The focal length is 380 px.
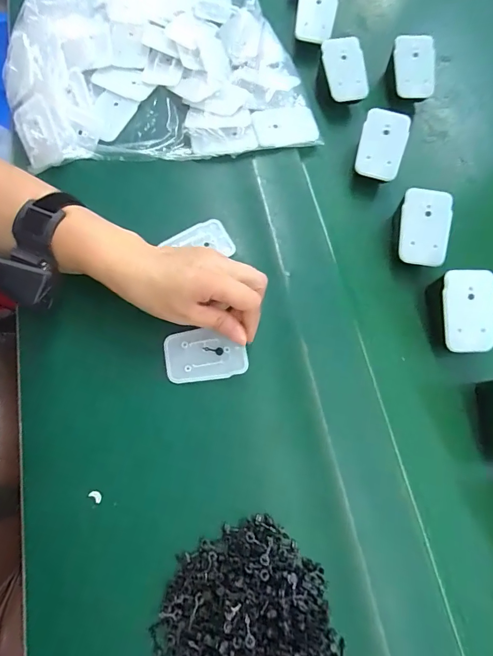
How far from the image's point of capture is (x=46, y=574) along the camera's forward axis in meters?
0.30

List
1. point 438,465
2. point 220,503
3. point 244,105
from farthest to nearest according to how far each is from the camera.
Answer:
point 244,105, point 438,465, point 220,503

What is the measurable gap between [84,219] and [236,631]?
0.32 m

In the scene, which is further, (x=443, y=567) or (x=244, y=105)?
(x=244, y=105)

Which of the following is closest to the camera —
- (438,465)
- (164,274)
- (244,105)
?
(164,274)

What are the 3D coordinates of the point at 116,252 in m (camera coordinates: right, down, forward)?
(-0.102, -0.060, 0.283)

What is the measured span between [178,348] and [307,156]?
0.26 metres

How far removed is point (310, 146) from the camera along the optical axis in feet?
1.31

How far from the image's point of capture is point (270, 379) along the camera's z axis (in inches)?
13.61

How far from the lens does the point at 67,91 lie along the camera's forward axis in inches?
14.28

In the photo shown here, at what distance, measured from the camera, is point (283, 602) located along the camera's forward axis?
289mm

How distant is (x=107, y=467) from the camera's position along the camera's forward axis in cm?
30.3

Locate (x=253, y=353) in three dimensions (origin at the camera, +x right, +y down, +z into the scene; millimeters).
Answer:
(4, 20, 349)

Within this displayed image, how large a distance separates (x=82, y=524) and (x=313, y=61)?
528 millimetres

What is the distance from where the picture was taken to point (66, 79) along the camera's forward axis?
1.204ft

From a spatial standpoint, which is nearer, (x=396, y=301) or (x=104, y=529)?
(x=104, y=529)

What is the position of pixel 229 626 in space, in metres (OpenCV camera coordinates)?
(-0.014, 0.204, 0.282)

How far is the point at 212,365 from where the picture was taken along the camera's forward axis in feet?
1.08

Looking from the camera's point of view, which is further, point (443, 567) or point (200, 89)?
point (200, 89)

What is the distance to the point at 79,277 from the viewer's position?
324 mm

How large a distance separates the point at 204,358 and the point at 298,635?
0.20 meters

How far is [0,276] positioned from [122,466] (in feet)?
0.60

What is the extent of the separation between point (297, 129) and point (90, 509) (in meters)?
0.40
